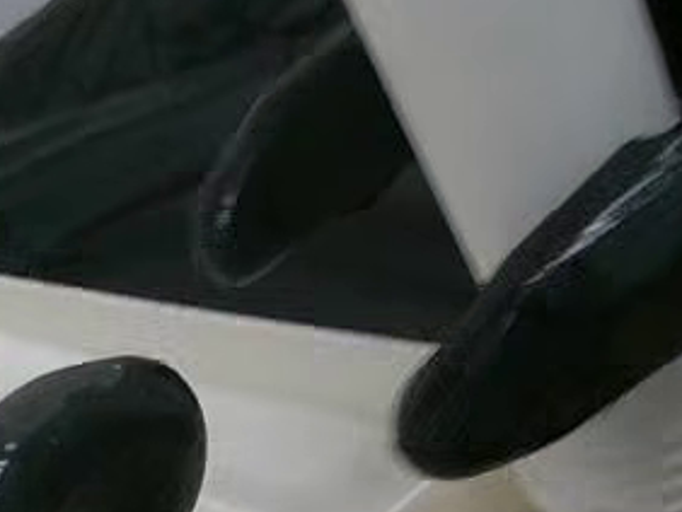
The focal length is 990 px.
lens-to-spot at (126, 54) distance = 656 millimeters
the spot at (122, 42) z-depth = 661 millimeters
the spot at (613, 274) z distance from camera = 105 millimeters
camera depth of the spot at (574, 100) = 130 millimeters
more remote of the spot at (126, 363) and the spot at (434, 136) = The spot at (434, 136)
